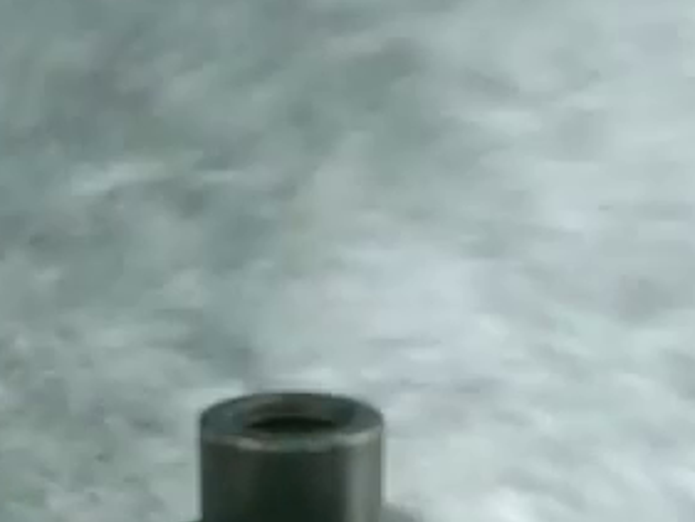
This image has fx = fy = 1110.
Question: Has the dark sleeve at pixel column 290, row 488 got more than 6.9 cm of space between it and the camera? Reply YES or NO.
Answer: YES

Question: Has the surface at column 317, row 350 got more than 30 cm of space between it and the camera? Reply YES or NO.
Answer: NO

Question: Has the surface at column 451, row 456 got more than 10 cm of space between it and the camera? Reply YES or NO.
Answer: YES

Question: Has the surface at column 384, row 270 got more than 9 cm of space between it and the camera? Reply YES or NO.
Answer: YES

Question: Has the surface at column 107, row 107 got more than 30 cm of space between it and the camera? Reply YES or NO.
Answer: NO

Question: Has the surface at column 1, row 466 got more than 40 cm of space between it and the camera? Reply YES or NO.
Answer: NO

